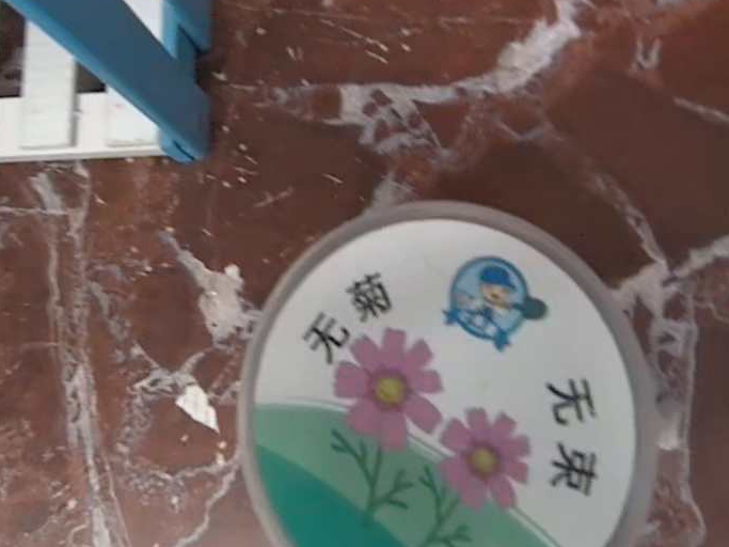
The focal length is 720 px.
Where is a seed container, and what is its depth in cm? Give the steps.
Location: (446, 420)
Edge pixels: (246, 369), (653, 490)
Span in the image = sqrt((653 - 246)^2 + (490 - 369)^2) = 425 px
True span: about 8.3 cm
Distance from the camera = focal length * true span / span in the image = 720 * 8.3 / 425 = 14.1 cm
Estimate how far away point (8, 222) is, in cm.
26.4
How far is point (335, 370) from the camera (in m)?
0.151
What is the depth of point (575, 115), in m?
0.237
